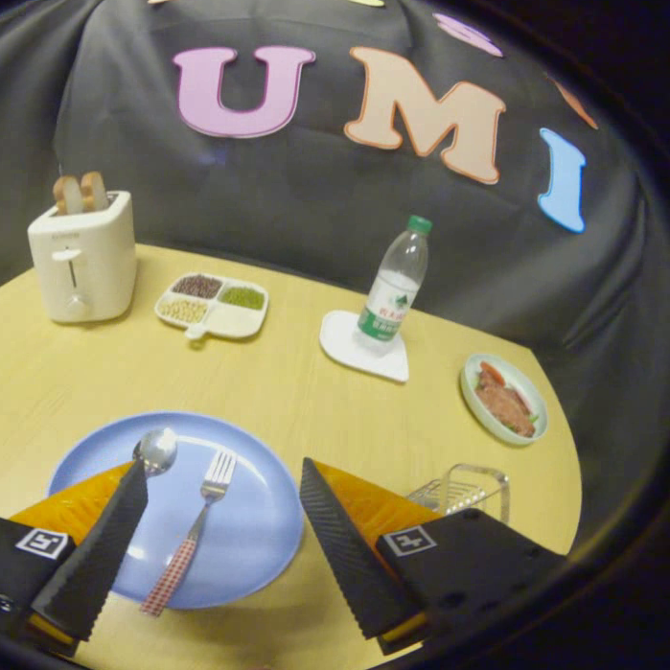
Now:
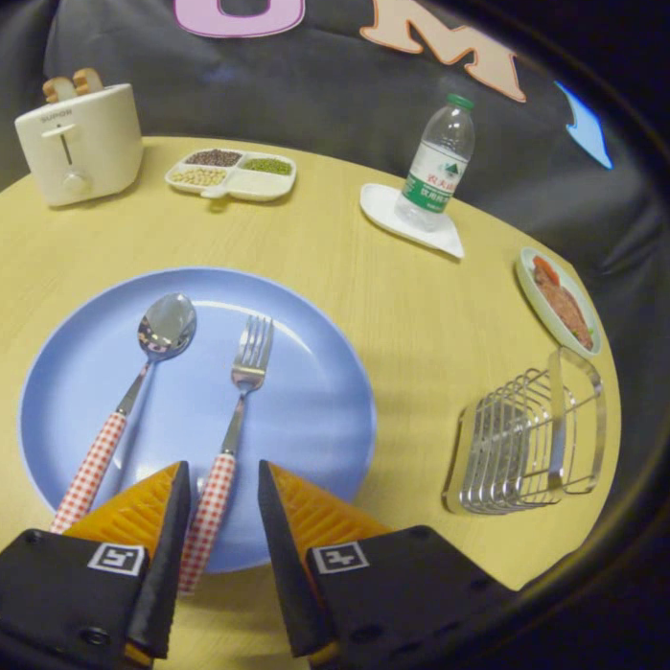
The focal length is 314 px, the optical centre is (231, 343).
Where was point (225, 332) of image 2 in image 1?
[199, 462]
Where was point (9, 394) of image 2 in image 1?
[25, 489]
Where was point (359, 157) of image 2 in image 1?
[328, 275]
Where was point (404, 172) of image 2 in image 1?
[364, 295]
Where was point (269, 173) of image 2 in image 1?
[244, 308]
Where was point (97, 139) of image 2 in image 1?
[99, 265]
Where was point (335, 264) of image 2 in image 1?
[290, 400]
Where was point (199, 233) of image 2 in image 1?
[181, 370]
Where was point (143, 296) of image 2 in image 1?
[133, 432]
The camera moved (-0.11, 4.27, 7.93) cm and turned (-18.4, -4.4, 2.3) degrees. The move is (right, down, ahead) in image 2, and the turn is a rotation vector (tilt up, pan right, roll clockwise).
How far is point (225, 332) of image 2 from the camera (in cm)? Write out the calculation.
In image 1: (199, 462)
Lens distortion: too large to triangulate
Depth ≈ 21.9 cm
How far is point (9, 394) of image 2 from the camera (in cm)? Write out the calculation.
In image 1: (25, 489)
Lens distortion: too large to triangulate
Depth ≈ 19.8 cm
